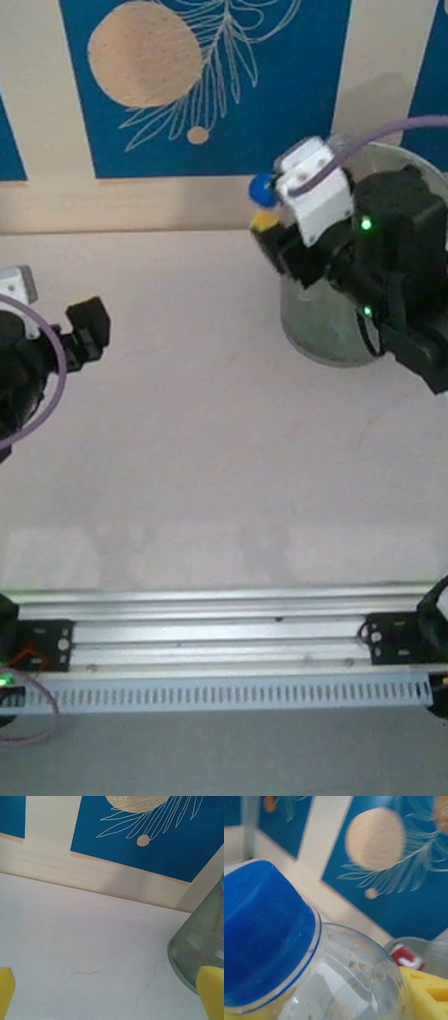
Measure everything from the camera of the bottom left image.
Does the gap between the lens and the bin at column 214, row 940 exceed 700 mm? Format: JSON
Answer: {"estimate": false}
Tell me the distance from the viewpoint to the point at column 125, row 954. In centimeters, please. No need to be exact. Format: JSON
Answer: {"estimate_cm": 49}
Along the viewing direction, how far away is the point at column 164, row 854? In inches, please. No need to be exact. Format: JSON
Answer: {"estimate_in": 22}
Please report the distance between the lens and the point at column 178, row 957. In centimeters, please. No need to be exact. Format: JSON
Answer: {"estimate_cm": 50}
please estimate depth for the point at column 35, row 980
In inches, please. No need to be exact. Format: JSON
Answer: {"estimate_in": 15}
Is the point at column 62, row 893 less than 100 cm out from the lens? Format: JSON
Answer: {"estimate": true}
